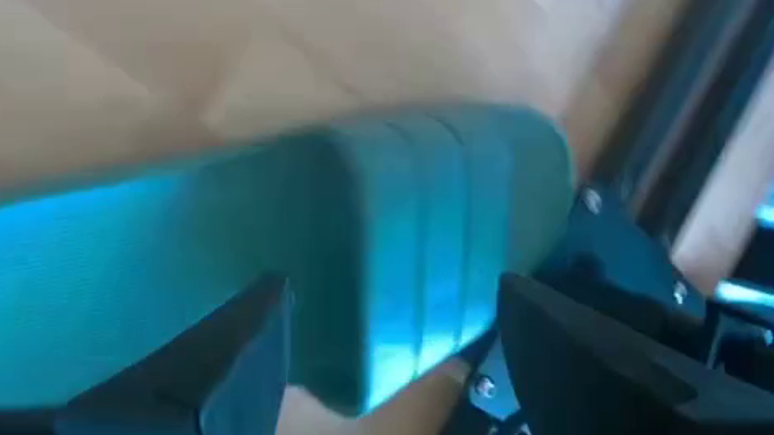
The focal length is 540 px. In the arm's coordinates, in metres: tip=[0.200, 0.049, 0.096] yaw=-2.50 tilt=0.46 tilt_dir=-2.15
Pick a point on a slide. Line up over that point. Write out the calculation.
Slide: pixel (322, 265)
Going straight down, the gripper lands at: (274, 203)
Offset right in the picture ≈ 0.014 m
Offset up in the picture ≈ -0.022 m
Picture right, in the arm's axes = (cos(yaw), sin(yaw)) = (cos(-2.50), sin(-2.50)) = (-0.801, -0.598)
Picture up, in the arm's axes = (-sin(yaw), cos(yaw)) = (0.598, -0.801)
Move = offset right · picture right + offset up · picture up = 0.014 · (-0.801, -0.598) + (-0.022) · (0.598, -0.801) = (-0.024, 0.009) m
Target = tip + move = (0.200, 0.049) + (-0.024, 0.009) = (0.176, 0.058) m
Distance to move = √((-0.024)² + 0.009²) = 0.026 m
Lined up before the move (within 0.02 m)? 0.026 ≥ 0.02, so no
